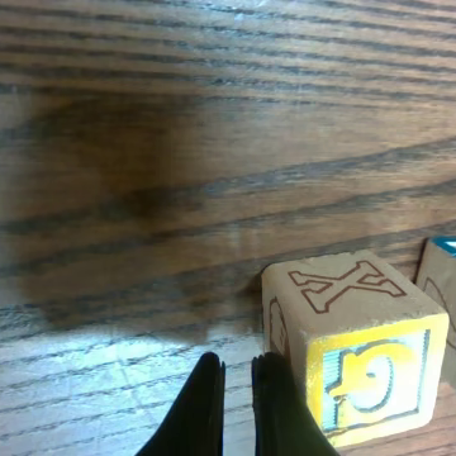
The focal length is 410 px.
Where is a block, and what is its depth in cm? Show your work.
Location: (356, 327)
Edges: (288, 358), (446, 333)
Span in pixels = sqrt((446 - 288)**2 + (358 - 333)**2) = 160 px
Real span ~ 3.2 cm
Distance = focal length * real span / span in pixels = 410 * 3.2 / 160 = 8.2 cm
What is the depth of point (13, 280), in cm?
8.9
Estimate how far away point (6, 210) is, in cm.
8.3
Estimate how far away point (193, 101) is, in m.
0.083
